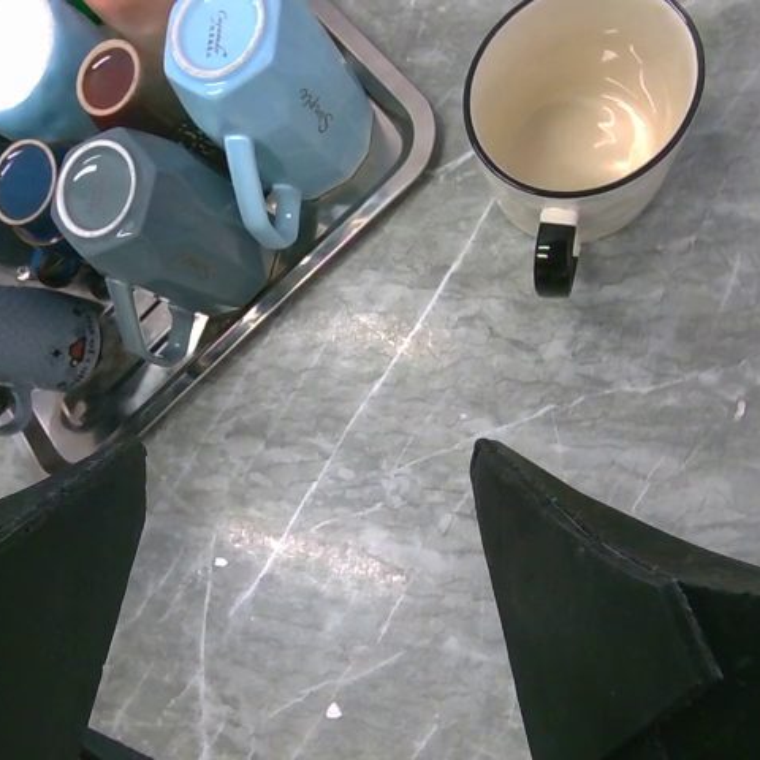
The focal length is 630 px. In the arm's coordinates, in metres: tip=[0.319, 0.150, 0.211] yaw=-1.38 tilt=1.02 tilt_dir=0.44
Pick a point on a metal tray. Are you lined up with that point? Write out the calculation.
Metal tray: at (130, 395)
Where the gripper would land if lowered straight down: (463, 445)
Gap right in the picture: about -0.218 m
Gap up in the picture: about 0.032 m
Picture right, in the arm's axes = (cos(yaw), sin(yaw)) = (cos(-1.38), sin(-1.38)) = (0.190, -0.982)
Picture up, in the arm's axes = (-sin(yaw), cos(yaw)) = (0.982, 0.190)
Move = gap right * picture right + gap up * picture up = -0.218 * (0.190, -0.982) + 0.032 * (0.982, 0.190) = (-0.010, 0.220) m
New position = tip + move = (0.319, 0.150) + (-0.010, 0.220) = (0.309, 0.370) m
Distance to move = sqrt((-0.010)^2 + 0.220^2) = 0.220 m
Lined up (within 0.02 m)? 0.220 >= 0.02, so no
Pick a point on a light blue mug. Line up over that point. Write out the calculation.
Light blue mug: at (24, 48)
Where the gripper would land if lowered straight down: (463, 445)
Gap right in the picture: about -0.219 m
Gap up in the picture: about 0.220 m
Picture right, in the arm's axes = (cos(yaw), sin(yaw)) = (cos(-1.38), sin(-1.38)) = (0.190, -0.982)
Picture up, in the arm's axes = (-sin(yaw), cos(yaw)) = (0.982, 0.190)
Move = gap right * picture right + gap up * picture up = -0.219 * (0.190, -0.982) + 0.220 * (0.982, 0.190) = (0.174, 0.257) m
New position = tip + move = (0.319, 0.150) + (0.174, 0.257) = (0.493, 0.407) m
Distance to move = sqrt(0.174^2 + 0.257^2) = 0.310 m
Lined up before the move (within 0.02 m)? 0.310 >= 0.02, so no
